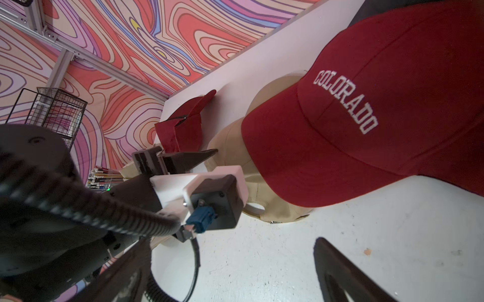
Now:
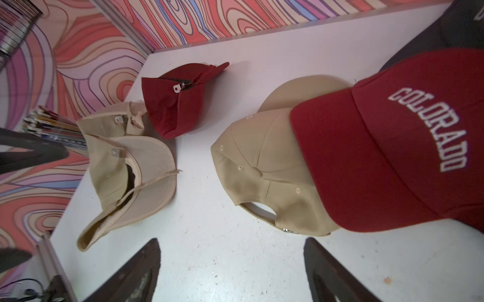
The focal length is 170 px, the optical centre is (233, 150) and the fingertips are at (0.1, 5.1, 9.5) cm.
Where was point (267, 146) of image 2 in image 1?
[228, 153]
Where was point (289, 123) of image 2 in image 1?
[240, 129]
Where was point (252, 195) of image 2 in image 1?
[247, 197]
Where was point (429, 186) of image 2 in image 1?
[365, 149]
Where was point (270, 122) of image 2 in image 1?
[227, 132]
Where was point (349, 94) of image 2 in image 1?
[295, 87]
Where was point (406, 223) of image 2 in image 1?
[365, 189]
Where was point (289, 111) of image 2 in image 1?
[243, 118]
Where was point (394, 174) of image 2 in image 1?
[333, 147]
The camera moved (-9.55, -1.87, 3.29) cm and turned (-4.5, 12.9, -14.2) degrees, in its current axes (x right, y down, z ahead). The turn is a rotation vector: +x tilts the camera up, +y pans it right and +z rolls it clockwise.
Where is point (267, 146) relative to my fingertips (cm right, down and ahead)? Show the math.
In image 1: (228, 153)
Lens distortion: small
Corrected for the turn = (228, 153) rotated by (4.5, -12.9, 14.2) degrees = (190, 133)
Disparity in x = 190 − 267 = -77 px
Pixels from centre = 190 − 233 = -43 px
Depth = (focal length × move right − pixels from centre × move ahead) / disparity = (170 × (-9.55) − (-43) × 3.29) / (-77) = (-1623.5 − (-141.47)) / (-77) = -1482.03 / (-77) = 19.2 cm
Right of the camera = (x − centre x) × depth / focal length = (267 − 233) × 19.2 / 170 = 3.8 cm
Down from the camera = (y − centre y) × depth / focal length = (146 − 150) × 19.2 / 170 = -0.5 cm
Offset = (right, down, depth) − fingertips = (3.8, -0.5, 19.2) − (0.1, 5.1, 9.5) = (3.7, -5.6, 9.7) cm
Between the fingers? no
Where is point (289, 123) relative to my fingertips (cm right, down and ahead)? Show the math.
In image 1: (240, 129)
Lens distortion: small
Corrected for the turn = (240, 129) rotated by (4.5, -12.9, 14.2) degrees = (208, 113)
Disparity in x = 208 − 289 = -81 px
Pixels from centre = 208 − 233 = -25 px
Depth = (focal length × move right − pixels from centre × move ahead) / disparity = (170 × (-9.55) − (-25) × 3.29) / (-81) = (-1623.5 − (-82.25)) / (-81) = -1541.25 / (-81) = 19.0 cm
Right of the camera = (x − centre x) × depth / focal length = (289 − 233) × 19.0 / 170 = 6.3 cm
Down from the camera = (y − centre y) × depth / focal length = (123 − 150) × 19.0 / 170 = -3.0 cm
Offset = (right, down, depth) − fingertips = (6.3, -3.0, 19.0) − (0.1, 5.1, 9.5) = (6.2, -8.1, 9.5) cm
Between the fingers? no
